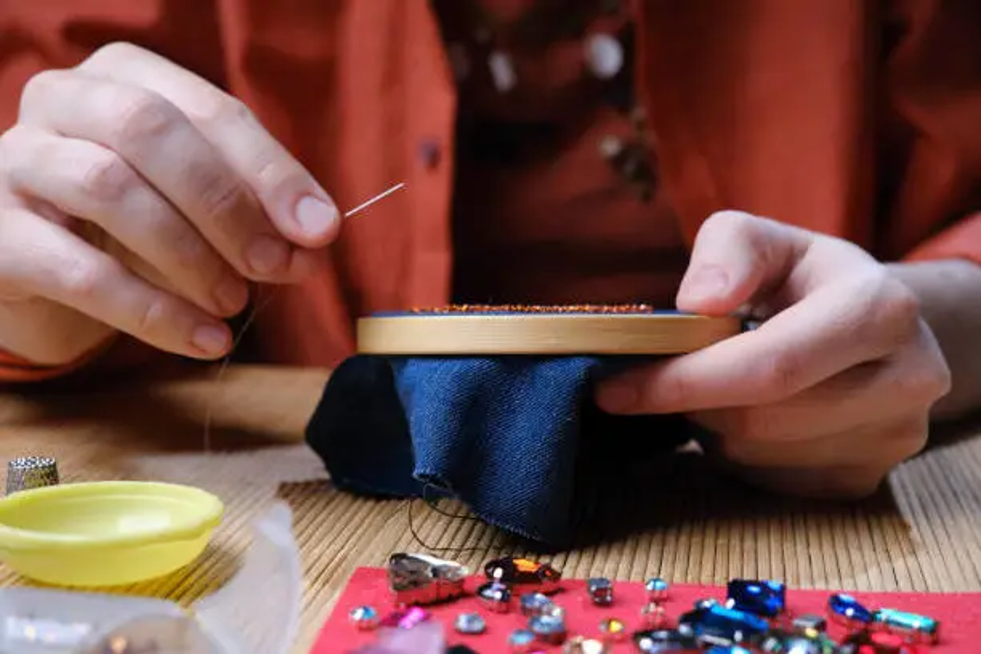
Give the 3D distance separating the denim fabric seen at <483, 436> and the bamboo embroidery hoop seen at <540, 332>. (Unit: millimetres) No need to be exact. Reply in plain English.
Somewhere around 40 millimeters.
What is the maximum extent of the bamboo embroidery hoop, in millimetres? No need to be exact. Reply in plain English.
Estimated 128 millimeters.
